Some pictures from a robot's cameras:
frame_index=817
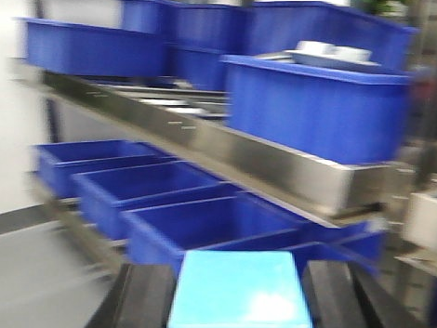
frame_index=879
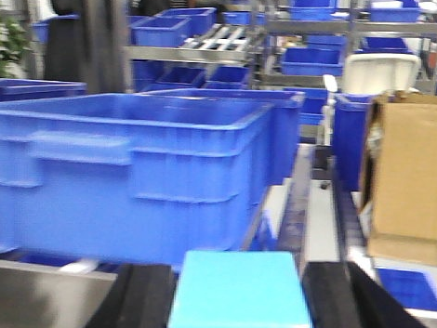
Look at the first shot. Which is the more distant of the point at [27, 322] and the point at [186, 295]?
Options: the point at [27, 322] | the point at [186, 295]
the point at [27, 322]
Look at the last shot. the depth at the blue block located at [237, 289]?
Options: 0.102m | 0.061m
0.102m
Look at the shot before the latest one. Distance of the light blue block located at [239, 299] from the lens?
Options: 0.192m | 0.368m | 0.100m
0.100m
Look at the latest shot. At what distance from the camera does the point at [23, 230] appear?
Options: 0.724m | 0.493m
0.493m
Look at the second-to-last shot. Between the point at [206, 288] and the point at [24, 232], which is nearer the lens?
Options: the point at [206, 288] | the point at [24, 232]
the point at [206, 288]
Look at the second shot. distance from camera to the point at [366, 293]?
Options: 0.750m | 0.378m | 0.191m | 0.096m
0.096m
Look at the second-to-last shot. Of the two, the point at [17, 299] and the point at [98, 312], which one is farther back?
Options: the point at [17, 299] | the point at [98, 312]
the point at [17, 299]
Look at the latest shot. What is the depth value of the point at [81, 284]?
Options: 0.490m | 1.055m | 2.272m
0.490m
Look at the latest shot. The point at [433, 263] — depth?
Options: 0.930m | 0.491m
0.491m
